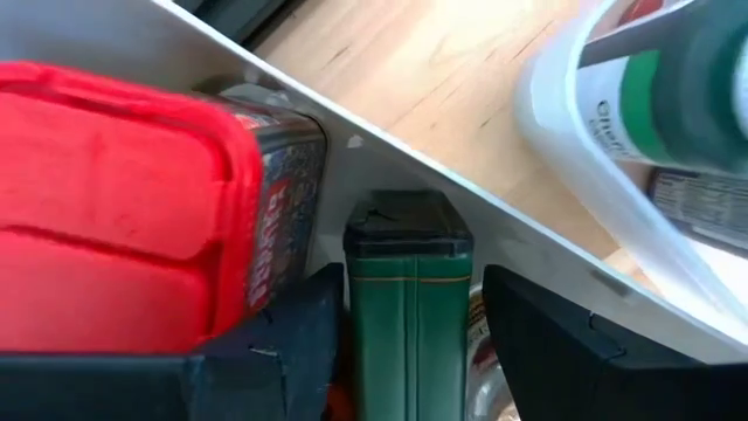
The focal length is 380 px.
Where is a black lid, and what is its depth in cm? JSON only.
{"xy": [403, 222], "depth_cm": 9.3}
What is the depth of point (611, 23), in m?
0.123
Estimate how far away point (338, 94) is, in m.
0.132
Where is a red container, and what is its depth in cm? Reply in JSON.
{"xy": [131, 161], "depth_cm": 5.6}
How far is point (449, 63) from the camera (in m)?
0.129
